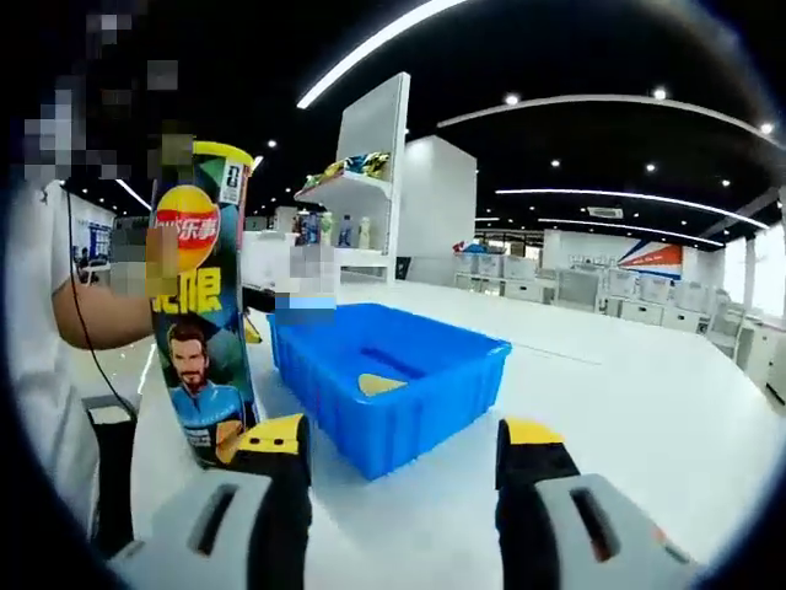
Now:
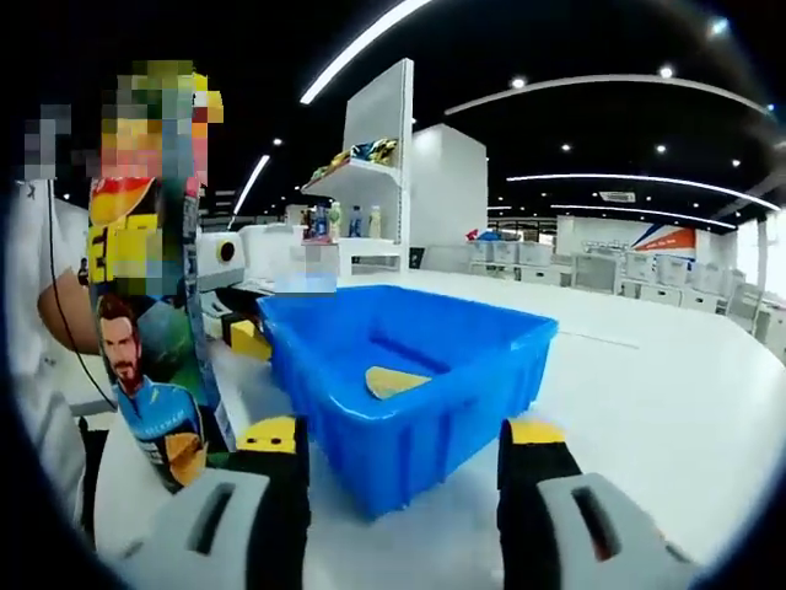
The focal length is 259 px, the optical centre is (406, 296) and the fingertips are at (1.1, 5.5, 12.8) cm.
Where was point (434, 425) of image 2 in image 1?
[411, 416]
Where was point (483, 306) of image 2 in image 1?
[452, 327]
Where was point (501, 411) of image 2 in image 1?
[464, 410]
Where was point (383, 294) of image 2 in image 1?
[371, 311]
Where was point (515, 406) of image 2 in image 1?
[475, 409]
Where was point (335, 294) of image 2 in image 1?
[335, 310]
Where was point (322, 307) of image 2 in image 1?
[324, 322]
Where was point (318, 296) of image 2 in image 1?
[321, 313]
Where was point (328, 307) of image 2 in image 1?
[329, 322]
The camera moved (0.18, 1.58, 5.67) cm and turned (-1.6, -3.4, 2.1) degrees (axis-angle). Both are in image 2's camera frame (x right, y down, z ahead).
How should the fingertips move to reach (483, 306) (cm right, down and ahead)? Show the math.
In image 1: (452, 327)
Lens distortion: too large to triangulate
Depth by eye ≈ 21.9 cm
Right of the camera ≈ 6.7 cm
Down from the camera ≈ 0.9 cm
Offset = (right, down, depth) − fingertips = (6.7, 0.9, 21.9) − (1.1, 5.5, 12.8) = (5.6, -4.6, 9.1) cm
Would closing now pinch that exact spot? no
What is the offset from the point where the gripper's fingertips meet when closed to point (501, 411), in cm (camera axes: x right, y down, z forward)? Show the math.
In image 1: (464, 410)
Lens distortion: too large to triangulate
Depth by eye ≈ 13.8 cm
Right of the camera ≈ 5.7 cm
Down from the camera ≈ 6.9 cm
Offset = (right, down, depth) − fingertips = (5.7, 6.9, 13.8) − (1.1, 5.5, 12.8) = (4.6, 1.4, 1.0) cm
Would closing now pinch that exact spot? maybe
